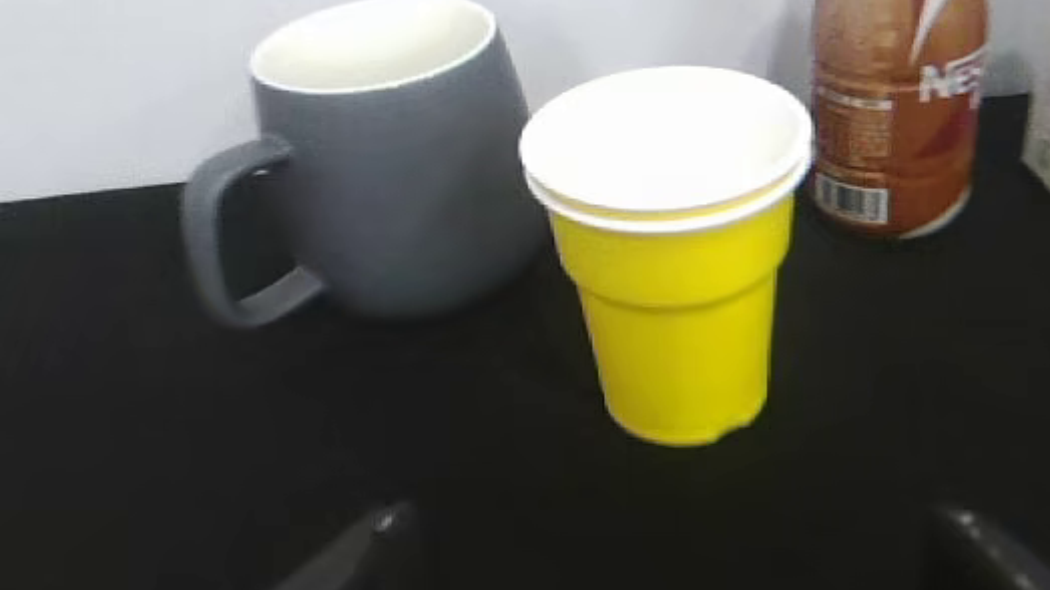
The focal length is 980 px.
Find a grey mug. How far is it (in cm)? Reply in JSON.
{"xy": [384, 149], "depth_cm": 28.5}
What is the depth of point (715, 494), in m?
0.25
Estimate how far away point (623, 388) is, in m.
0.26
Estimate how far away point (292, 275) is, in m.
0.31
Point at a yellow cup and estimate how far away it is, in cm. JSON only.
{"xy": [681, 269], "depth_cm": 22.7}
